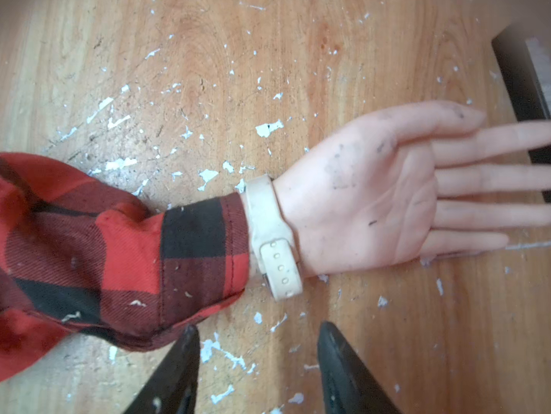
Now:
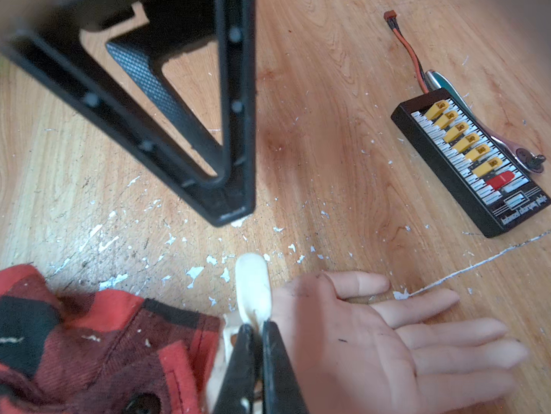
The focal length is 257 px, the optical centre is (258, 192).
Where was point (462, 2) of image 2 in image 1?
out of view
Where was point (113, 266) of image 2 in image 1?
[122, 148]
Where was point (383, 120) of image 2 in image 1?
[479, 43]
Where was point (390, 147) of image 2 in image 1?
[476, 82]
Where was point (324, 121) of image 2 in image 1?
[401, 27]
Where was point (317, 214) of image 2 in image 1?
hidden
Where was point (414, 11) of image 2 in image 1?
out of view
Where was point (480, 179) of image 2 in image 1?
out of view
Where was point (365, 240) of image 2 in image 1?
hidden
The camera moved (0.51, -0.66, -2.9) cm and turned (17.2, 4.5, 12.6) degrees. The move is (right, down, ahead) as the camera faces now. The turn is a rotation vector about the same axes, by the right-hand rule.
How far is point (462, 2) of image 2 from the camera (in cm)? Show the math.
In image 1: out of view, so can't triangulate
Depth ~ 40.6 cm
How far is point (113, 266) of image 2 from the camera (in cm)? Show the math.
In image 1: (122, 148)
Lens distortion: small
Without the rotation = (122, 148) rotated by (-17.2, -4.5, -12.6) degrees = (95, 260)
Disparity in x = 95 - 113 = -18 px
Pixels from centre = 95 - 258 = -163 px
Depth = (focal length * move right - pixels from centre * move ahead) / disparity = (257 * 0.51 - (-163) * (-2.9)) / (-18) = (131.07 - 472.7) / (-18) = -341.63 / (-18) = 19.0 cm
